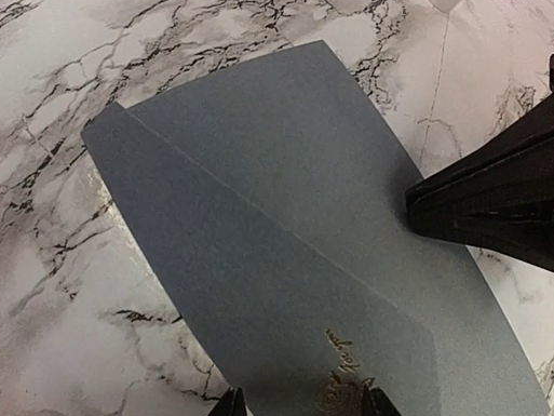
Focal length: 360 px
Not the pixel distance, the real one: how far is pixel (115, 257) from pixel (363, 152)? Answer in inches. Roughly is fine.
about 4 in
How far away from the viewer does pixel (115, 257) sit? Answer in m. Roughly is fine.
about 0.10 m
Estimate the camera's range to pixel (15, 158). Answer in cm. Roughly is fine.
about 10 cm
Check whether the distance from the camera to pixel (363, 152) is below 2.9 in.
no
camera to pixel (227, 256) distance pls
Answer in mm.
about 112 mm
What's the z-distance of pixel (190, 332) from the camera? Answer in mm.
about 103 mm
